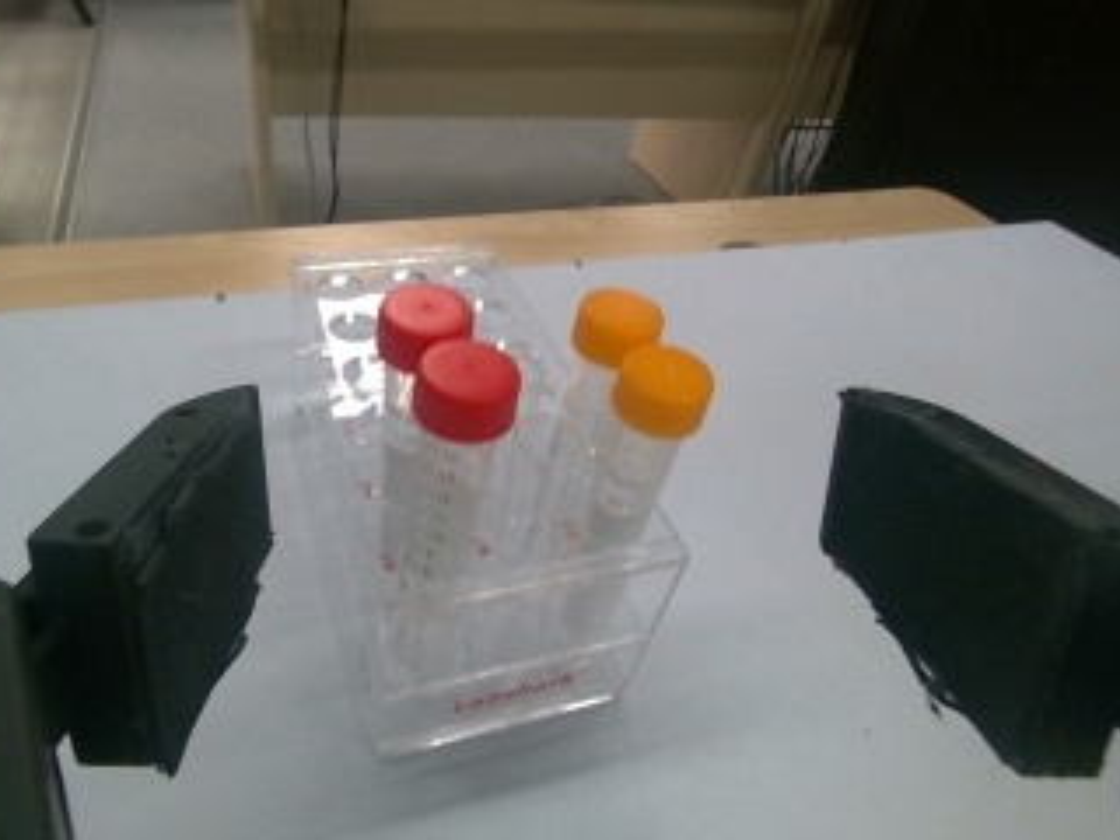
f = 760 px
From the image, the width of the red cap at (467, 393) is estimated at 0.019 meters.
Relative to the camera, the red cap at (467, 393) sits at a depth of 0.145 meters.
